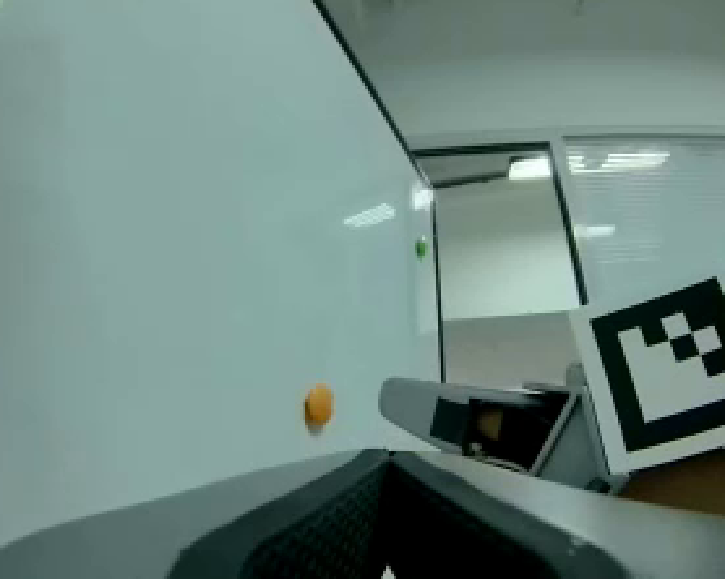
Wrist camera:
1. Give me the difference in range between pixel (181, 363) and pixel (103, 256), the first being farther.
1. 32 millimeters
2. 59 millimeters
1
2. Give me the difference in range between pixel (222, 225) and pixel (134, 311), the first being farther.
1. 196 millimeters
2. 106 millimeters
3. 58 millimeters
3
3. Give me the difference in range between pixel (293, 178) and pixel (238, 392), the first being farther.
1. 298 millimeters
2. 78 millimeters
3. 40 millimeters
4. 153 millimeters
2
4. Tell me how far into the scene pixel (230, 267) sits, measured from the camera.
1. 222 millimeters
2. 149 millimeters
1
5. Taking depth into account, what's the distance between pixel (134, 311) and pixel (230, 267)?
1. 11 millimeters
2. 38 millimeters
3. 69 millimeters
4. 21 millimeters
3
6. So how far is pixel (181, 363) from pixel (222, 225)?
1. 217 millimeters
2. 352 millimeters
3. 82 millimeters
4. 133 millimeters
3
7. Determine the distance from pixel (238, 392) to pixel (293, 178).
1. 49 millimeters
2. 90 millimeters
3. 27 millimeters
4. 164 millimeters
4
